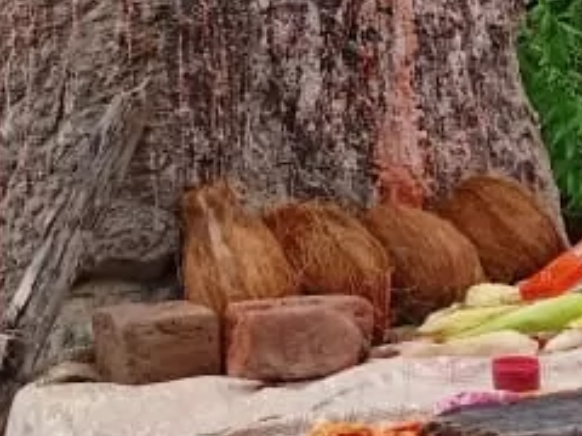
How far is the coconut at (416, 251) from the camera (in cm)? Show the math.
Edges: (393, 199), (432, 312)
Actual size ≈ 19.0 cm
Size in the image = √((432 - 393)² + (312 - 199)²) = 120 px
Focal length ≈ 2070 px
Distance = focal length × actual size / size in the image = 2070 × 19.0 / 120 = 327.8 cm
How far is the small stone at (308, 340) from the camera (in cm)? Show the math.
Edges: (224, 345), (373, 335)
Actual size ≈ 20.5 cm
Size in the image = √((373 - 224)² + (345 - 335)²) = 149 px
Distance = focal length × actual size / size in the image = 2070 × 20.5 / 149 = 284.8 cm
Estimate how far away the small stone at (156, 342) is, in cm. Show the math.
Edges: (91, 343), (222, 341)
Actual size ≈ 18.5 cm
Size in the image = √((222 - 91)² + (343 - 341)²) = 131 px
Distance = focal length × actual size / size in the image = 2070 × 18.5 / 131 = 292.3 cm
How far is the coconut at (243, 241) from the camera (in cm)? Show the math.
Edges: (222, 182), (222, 318)
Actual size ≈ 20.2 cm
Size in the image = 318 - 182 = 136 px
Distance = focal length × actual size / size in the image = 2070 × 20.2 / 136 = 307.5 cm
